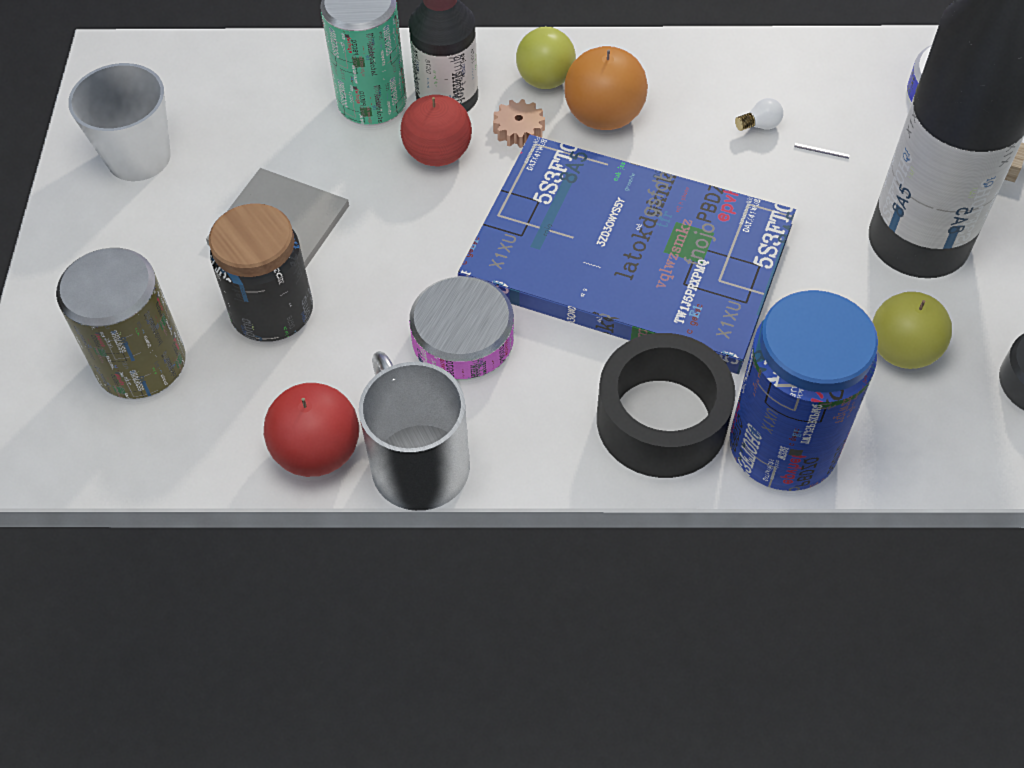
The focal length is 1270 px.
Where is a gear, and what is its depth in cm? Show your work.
Pixel: (518, 122)
Edges: (493, 123), (544, 123)
Span in pixels = 544 - 493 = 51 px
Physical span: about 4.7 cm
Distance = focal length * physical span / span in pixels = 1270 * 4.7 / 51 = 117.0 cm
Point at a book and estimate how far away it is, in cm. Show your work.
Pixel: (630, 248)
Edges: (492, 206), (767, 291)
Span in pixels = sqrt((767 - 492)^2 + (291 - 206)^2) = 288 px
Physical span: about 24.7 cm
Distance = focal length * physical span / span in pixels = 1270 * 24.7 / 288 = 108.9 cm
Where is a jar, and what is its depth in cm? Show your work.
Pixel: (260, 272)
Edges: (239, 206), (283, 338)
Span in pixels = sqrt((283 - 239)^2 + (338 - 206)^2) = 139 px
Physical span: about 11.4 cm
Distance = focal length * physical span / span in pixels = 1270 * 11.4 / 139 = 104.2 cm
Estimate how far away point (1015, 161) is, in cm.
113.4
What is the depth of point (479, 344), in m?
1.013
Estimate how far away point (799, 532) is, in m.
1.760
